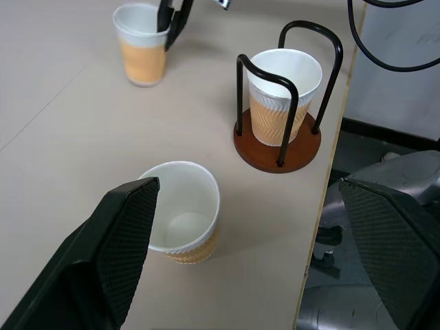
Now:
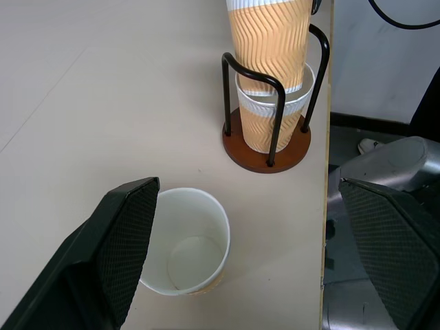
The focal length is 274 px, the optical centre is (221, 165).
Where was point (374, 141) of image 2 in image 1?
[398, 154]
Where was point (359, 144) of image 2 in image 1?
[383, 157]
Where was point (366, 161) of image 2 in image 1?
[379, 170]
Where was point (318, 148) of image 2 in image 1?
[328, 150]
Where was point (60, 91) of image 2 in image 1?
[89, 66]
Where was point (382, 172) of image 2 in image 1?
[395, 183]
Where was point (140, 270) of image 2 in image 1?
on the gripper
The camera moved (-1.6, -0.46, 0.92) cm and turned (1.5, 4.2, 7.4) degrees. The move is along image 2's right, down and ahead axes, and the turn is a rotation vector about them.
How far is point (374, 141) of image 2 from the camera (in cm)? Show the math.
Same point in image 1: (398, 154)
Lens distortion: small
Without the rotation = (398, 154) rotated by (-1.5, -4.2, -7.4) degrees = (368, 141)
Parallax in x = 368 - 374 = -6 px, too small to triangulate
Estimated depth ~ 105.2 cm
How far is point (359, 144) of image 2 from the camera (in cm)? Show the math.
Same point in image 1: (383, 157)
Lens distortion: small
Without the rotation = (383, 157) rotated by (-1.5, -4.2, -7.4) degrees = (355, 146)
Parallax in x = 355 - 359 = -4 px, too small to triangulate
Estimated depth ~ 107.2 cm
